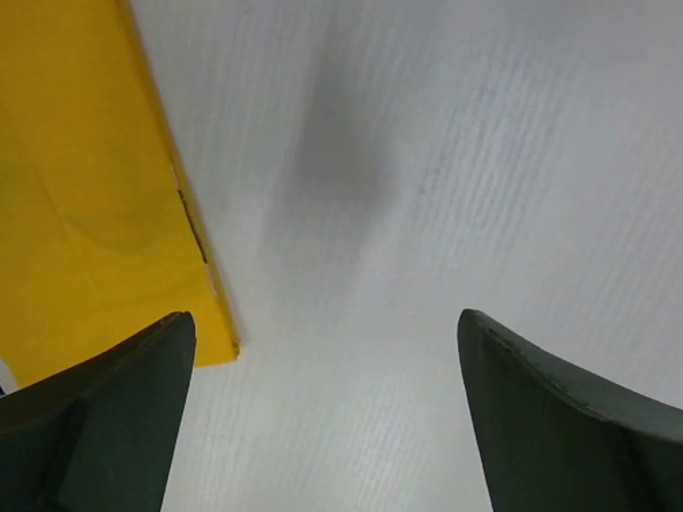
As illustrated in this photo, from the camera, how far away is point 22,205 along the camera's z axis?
16.8 centimetres

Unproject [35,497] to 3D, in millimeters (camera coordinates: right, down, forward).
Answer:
(-41, 32, 68)

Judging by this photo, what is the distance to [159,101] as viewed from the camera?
0.511ft

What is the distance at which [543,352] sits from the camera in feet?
0.363

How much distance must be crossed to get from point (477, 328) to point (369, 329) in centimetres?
7.4

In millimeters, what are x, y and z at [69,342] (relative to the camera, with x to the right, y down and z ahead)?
(-103, 33, 195)

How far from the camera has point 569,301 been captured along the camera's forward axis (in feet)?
0.649

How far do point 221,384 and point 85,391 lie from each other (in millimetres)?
125

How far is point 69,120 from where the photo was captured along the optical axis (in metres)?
0.155

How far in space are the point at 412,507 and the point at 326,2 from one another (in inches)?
8.71

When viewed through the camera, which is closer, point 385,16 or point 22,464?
point 22,464

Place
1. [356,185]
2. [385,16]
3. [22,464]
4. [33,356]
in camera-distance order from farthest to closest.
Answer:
[33,356] > [356,185] > [385,16] > [22,464]

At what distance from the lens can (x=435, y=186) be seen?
0.569ft

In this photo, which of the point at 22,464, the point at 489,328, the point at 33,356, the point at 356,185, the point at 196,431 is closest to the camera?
the point at 22,464

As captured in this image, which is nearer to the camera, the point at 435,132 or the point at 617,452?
the point at 617,452

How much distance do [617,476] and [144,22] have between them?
0.499 feet

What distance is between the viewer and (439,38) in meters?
0.151

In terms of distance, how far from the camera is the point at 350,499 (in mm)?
246

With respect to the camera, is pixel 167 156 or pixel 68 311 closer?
pixel 167 156

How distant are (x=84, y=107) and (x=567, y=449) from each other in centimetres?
15.2

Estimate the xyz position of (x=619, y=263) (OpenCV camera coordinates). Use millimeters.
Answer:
(99, 3, 191)

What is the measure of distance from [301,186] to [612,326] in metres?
0.131

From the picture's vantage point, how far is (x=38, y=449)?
0.225 feet
